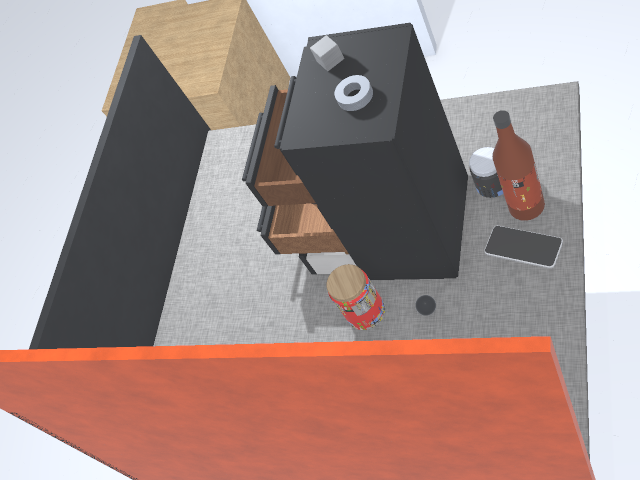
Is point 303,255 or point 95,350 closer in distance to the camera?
point 95,350

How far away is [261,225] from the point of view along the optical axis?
180.2 centimetres

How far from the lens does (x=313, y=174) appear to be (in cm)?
148.6

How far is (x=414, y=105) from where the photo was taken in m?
1.478

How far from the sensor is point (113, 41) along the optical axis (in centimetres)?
424.7

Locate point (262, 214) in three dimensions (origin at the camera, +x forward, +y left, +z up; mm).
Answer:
(1816, 126, 56)

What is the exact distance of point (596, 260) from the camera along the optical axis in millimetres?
2668

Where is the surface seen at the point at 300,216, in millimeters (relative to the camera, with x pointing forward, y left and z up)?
(1834, 43, 52)

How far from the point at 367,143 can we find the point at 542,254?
0.517 m

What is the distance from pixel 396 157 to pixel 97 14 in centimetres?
347.3

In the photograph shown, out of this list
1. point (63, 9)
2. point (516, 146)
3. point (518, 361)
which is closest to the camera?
point (518, 361)

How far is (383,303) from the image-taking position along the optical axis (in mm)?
1743

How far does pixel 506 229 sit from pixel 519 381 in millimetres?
728

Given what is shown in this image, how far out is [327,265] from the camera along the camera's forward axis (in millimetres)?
1811

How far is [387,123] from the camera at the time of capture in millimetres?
1383

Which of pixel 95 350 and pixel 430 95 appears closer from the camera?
pixel 95 350

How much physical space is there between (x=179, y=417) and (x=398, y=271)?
1.923 ft
